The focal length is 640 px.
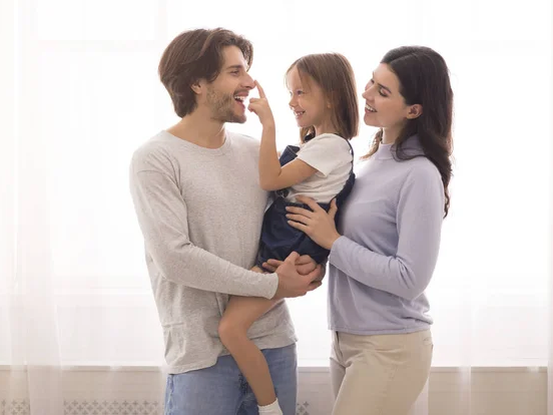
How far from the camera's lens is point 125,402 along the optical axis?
2.58 meters

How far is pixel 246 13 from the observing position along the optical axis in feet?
8.24

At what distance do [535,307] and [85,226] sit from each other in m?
1.82

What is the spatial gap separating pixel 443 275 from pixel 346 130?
0.84m

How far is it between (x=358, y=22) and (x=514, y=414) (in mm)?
1664

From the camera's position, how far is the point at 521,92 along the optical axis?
252cm

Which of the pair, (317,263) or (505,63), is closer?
(317,263)

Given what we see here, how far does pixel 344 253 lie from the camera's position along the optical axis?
178cm

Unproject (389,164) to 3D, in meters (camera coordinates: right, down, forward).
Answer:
(0.33, -0.12, 1.87)

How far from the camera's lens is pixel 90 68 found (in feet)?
8.34

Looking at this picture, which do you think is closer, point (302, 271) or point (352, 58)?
point (302, 271)

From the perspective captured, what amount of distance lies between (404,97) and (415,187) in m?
0.28

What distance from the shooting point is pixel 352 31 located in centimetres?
250

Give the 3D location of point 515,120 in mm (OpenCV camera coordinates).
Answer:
(938, -340, 2522)

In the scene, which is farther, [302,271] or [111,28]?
[111,28]

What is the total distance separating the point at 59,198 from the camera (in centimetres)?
256

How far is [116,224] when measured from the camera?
101 inches

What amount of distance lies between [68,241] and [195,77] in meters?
1.05

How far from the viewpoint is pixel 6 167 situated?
2.53 meters

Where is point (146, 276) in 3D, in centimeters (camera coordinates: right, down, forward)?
(-52, 27, 257)

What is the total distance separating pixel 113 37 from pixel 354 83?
109 cm
